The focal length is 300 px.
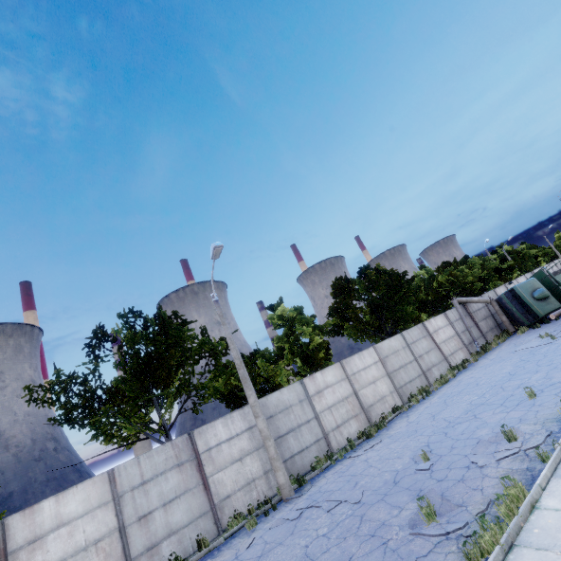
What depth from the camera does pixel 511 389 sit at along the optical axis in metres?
12.2

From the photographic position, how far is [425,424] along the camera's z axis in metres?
12.9

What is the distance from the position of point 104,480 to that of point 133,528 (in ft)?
6.03

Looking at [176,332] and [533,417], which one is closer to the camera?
[533,417]

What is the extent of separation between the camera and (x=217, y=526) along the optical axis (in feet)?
37.5

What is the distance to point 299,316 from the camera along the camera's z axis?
20480 mm

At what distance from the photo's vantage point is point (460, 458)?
341 inches

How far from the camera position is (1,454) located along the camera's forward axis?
6162cm

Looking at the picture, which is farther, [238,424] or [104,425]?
[104,425]

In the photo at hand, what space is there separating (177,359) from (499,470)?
15.7 m

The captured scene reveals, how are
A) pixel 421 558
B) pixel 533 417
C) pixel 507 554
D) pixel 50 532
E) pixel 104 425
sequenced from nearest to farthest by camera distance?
pixel 507 554, pixel 421 558, pixel 533 417, pixel 50 532, pixel 104 425

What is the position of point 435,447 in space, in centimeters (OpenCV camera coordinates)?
(518, 562, 1011)

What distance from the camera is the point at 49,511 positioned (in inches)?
388

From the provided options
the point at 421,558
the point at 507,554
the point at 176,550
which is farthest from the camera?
the point at 176,550

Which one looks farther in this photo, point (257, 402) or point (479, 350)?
point (479, 350)

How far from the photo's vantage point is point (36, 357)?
79.6 meters

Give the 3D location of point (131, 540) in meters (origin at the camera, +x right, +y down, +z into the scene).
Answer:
(-4.98, 8.73, 10.32)

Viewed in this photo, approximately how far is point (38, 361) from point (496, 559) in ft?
335

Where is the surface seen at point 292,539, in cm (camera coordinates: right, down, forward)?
(34, 730, 858)

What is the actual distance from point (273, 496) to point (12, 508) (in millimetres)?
73136

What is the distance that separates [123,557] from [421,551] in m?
9.66

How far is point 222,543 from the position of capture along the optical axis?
10.6 meters

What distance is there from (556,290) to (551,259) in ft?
231
